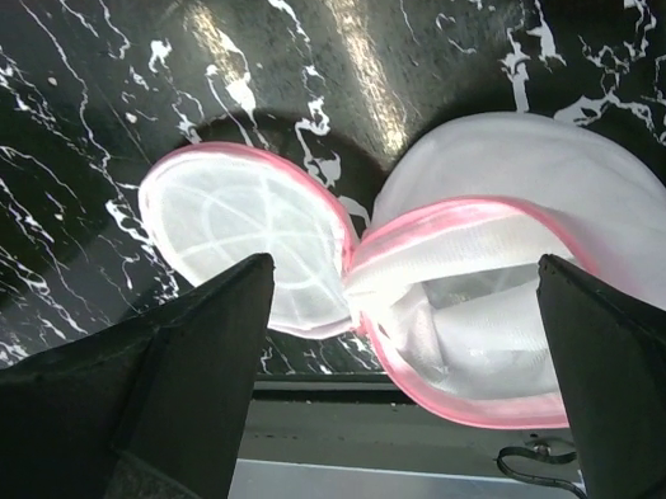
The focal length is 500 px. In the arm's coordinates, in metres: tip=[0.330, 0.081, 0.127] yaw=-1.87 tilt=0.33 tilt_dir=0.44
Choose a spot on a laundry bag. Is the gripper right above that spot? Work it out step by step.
Laundry bag: at (497, 191)
Where the gripper would land: (458, 98)
Gap right in the image ≈ 0.024 m
Gap up in the image ≈ -0.014 m
Image right, in the arm's axes = (cos(yaw), sin(yaw)) = (cos(-1.87), sin(-1.87)) = (-0.295, -0.956)
Image up, in the arm's axes = (-sin(yaw), cos(yaw)) = (0.956, -0.295)
Move = gap right × image right + gap up × image up = 0.024 × (-0.295, -0.956) + (-0.014) × (0.956, -0.295) = (-0.020, -0.019) m
Goal = tip + move = (0.330, 0.081) + (-0.020, -0.019) = (0.310, 0.062) m
Distance to move = √((-0.020)² + (-0.019)²) = 0.028 m
Lined up (within 0.02 m)? 0.028 ≥ 0.02, so no
